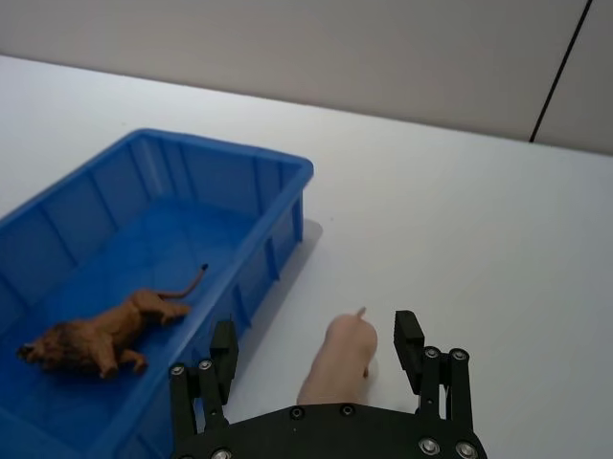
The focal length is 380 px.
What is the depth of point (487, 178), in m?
0.390
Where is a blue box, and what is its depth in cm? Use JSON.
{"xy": [167, 203], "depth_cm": 37.0}
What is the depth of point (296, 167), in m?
0.298
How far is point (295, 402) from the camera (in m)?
0.230
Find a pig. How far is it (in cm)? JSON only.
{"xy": [337, 377], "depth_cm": 19.1}
